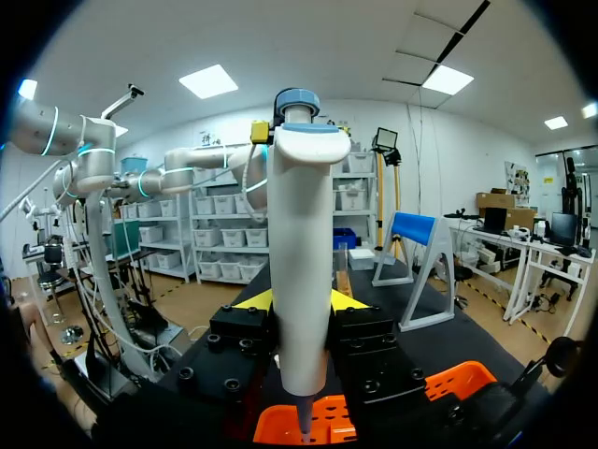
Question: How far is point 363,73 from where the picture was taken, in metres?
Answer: Around 1.851 metres.

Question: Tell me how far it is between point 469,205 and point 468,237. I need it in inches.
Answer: They're about 21.9 inches apart.

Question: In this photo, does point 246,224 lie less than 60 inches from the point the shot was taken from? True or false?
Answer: False.

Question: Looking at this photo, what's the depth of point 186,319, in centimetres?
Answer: Somewhere near 151.3 centimetres.

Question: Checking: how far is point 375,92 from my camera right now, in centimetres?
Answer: Point 375,92 sits about 226.6 centimetres away.

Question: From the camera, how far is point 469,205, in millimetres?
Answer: Around 2458 millimetres.

